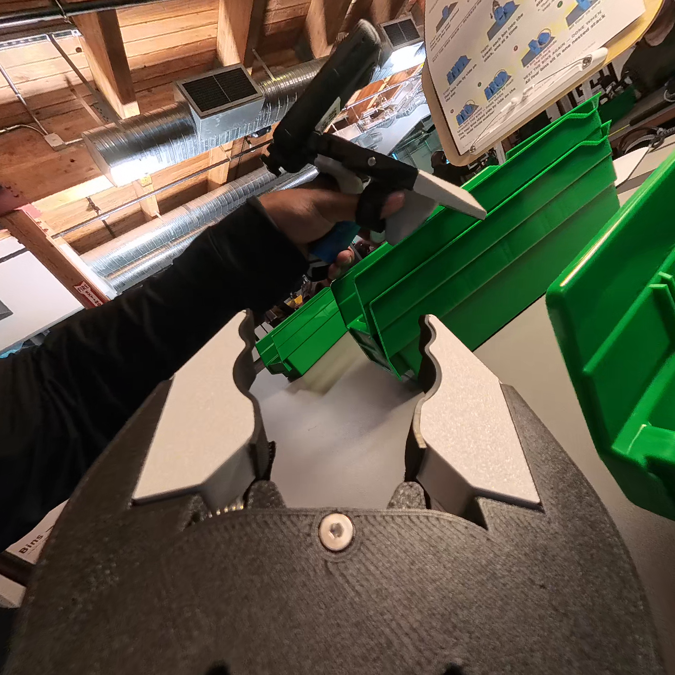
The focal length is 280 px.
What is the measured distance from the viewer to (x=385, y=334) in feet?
0.81

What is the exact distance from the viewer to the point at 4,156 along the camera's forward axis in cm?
236.5

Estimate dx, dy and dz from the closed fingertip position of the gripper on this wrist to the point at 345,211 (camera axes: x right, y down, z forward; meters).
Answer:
(0.008, -0.101, 0.106)

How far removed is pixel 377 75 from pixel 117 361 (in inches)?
195.36

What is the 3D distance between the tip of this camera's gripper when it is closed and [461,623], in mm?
127

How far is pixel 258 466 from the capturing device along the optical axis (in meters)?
0.08

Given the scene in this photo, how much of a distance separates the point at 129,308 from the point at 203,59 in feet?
13.49

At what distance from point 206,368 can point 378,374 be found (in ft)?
0.95

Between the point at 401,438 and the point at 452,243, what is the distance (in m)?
0.17

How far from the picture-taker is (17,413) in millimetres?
247

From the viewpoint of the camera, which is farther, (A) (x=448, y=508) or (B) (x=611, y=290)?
(B) (x=611, y=290)

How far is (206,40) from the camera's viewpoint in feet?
9.20

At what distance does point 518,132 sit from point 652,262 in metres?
1.60

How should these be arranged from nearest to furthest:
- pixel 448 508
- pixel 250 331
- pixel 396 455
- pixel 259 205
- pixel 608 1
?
pixel 448 508 < pixel 250 331 < pixel 396 455 < pixel 259 205 < pixel 608 1

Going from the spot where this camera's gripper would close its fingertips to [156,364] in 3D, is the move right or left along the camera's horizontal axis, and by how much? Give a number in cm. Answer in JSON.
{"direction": "left", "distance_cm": 18.0}

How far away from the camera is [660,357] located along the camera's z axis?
9.6 centimetres

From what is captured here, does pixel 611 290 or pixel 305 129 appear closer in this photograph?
pixel 611 290

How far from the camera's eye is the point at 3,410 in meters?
0.24

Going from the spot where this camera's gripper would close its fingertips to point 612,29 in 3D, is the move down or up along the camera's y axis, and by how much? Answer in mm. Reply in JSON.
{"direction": "up", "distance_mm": 396}

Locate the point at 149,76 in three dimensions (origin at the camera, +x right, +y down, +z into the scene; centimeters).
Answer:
(-181.7, -251.9, 273.3)

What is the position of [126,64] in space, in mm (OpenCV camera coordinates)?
(-1593, -2060, 2137)

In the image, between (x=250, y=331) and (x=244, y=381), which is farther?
(x=250, y=331)

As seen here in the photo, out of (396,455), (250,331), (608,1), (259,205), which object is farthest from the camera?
(608,1)

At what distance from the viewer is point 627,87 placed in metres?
1.46

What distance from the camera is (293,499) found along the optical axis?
255 millimetres

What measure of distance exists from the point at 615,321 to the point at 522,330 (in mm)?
180

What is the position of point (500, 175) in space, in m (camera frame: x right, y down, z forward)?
(0.139, -0.138, 0.241)
